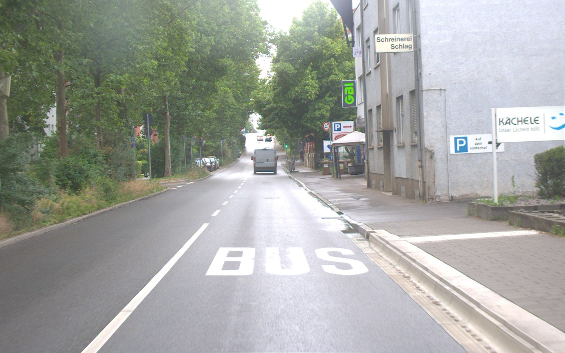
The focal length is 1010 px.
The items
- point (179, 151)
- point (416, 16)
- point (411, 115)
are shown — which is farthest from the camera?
point (179, 151)

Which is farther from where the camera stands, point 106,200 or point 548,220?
point 106,200

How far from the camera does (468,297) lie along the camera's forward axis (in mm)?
9827

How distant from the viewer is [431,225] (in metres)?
19.3

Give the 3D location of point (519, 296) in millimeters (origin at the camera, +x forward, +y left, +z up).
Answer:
(9405, -2227, -1151)

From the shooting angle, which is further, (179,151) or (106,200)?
(179,151)

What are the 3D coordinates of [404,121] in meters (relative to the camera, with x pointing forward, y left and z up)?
(33.79, -4.14, 1.70)

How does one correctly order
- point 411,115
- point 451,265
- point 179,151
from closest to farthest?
point 451,265 < point 411,115 < point 179,151

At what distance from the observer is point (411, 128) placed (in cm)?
3279

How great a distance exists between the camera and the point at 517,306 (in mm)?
9010

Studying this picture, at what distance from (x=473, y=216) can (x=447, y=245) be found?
707 cm

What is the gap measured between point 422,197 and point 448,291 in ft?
64.5

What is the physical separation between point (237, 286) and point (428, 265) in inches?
96.6

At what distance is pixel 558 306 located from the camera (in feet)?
28.6

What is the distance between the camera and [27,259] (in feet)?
51.2

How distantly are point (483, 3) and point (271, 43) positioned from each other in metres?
51.1

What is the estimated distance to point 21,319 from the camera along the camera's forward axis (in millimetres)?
9620

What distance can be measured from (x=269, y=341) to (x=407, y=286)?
4.02 metres

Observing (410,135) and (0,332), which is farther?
(410,135)

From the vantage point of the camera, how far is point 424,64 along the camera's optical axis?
28617 mm

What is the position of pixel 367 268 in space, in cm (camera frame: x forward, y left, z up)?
(1392, -121, -130)

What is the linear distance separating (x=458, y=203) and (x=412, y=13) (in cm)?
740

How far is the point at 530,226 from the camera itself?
17.6m
